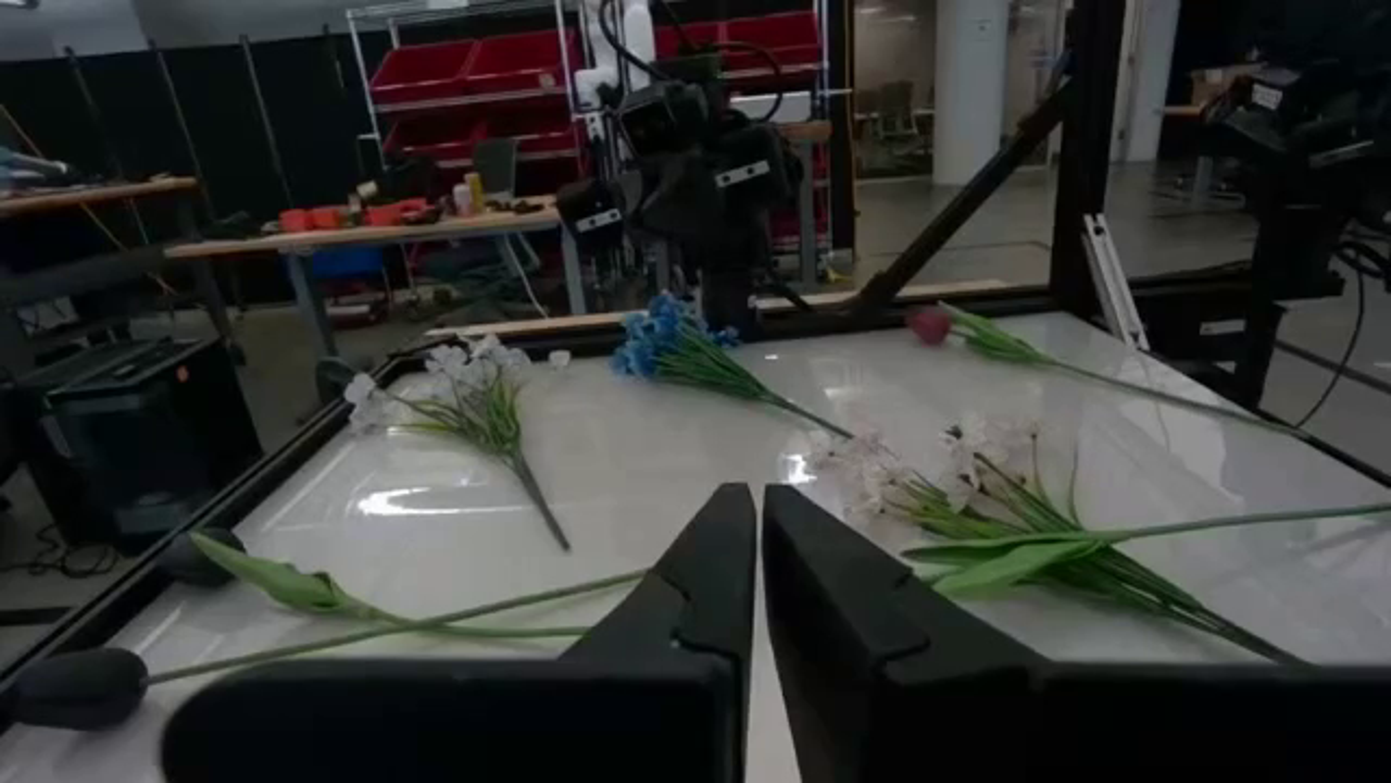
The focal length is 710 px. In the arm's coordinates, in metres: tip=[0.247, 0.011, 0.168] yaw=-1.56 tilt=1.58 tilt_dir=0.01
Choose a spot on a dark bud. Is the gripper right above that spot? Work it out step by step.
Dark bud: at (79, 692)
Where the gripper would land: below the picture
Error right in the picture ≈ -0.313 m
Error up in the picture ≈ 0.159 m
Picture right, in the arm's axes = (cos(yaw), sin(yaw)) = (cos(-1.56), sin(-1.56)) = (0.011, -1.000)
Picture up, in the arm's axes = (-sin(yaw), cos(yaw)) = (1.000, 0.011)
Move = error right × picture right + error up × picture up = -0.313 × (0.011, -1.000) + 0.159 × (1.000, 0.011) = (0.156, 0.315) m
New position = tip + move = (0.247, 0.011) + (0.156, 0.315) = (0.403, 0.326) m
Length of the move = √(0.156² + 0.315²) = 0.352 m
Lined up (within 0.02 m)? 0.352 ≥ 0.02, so no
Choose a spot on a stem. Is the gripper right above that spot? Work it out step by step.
Stem: at (596, 586)
Where the gripper would land: below the picture
Error right in the picture ≈ -0.085 m
Error up in the picture ≈ 0.240 m
Picture right, in the arm's axes = (cos(yaw), sin(yaw)) = (cos(-1.56), sin(-1.56)) = (0.011, -1.000)
Picture up, in the arm's axes = (-sin(yaw), cos(yaw)) = (1.000, 0.011)
Move = error right × picture right + error up × picture up = -0.085 × (0.011, -1.000) + 0.240 × (1.000, 0.011) = (0.239, 0.088) m
New position = tip + move = (0.247, 0.011) + (0.239, 0.088) = (0.486, 0.099) m
Length of the move = √(0.239² + 0.088²) = 0.255 m
Lined up (within 0.02 m)? 0.255 ≥ 0.02, so no
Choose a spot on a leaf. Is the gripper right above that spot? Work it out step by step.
Leaf: at (307, 590)
Where the gripper would land: below the picture
Error right in the picture ≈ -0.249 m
Error up in the picture ≈ 0.239 m
Picture right, in the arm's axes = (cos(yaw), sin(yaw)) = (cos(-1.56), sin(-1.56)) = (0.011, -1.000)
Picture up, in the arm's axes = (-sin(yaw), cos(yaw)) = (1.000, 0.011)
Move = error right × picture right + error up × picture up = -0.249 × (0.011, -1.000) + 0.239 × (1.000, 0.011) = (0.236, 0.252) m
New position = tip + move = (0.247, 0.011) + (0.236, 0.252) = (0.483, 0.263) m
Length of the move = √(0.236² + 0.252²) = 0.345 m
Lined up (within 0.02 m)? 0.345 ≥ 0.02, so no
